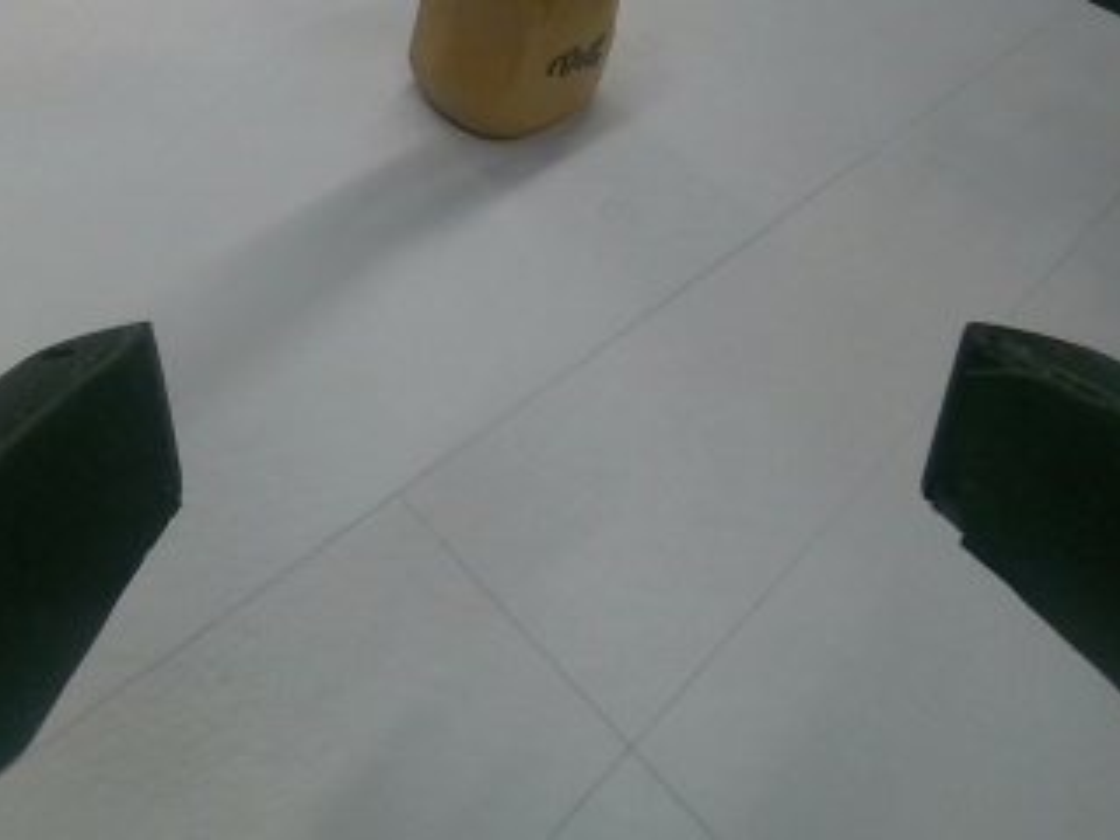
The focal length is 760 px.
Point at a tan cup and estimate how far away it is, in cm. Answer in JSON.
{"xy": [505, 54], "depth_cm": 28.3}
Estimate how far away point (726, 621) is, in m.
0.213
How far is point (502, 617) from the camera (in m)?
0.205
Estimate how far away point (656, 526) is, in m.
0.227
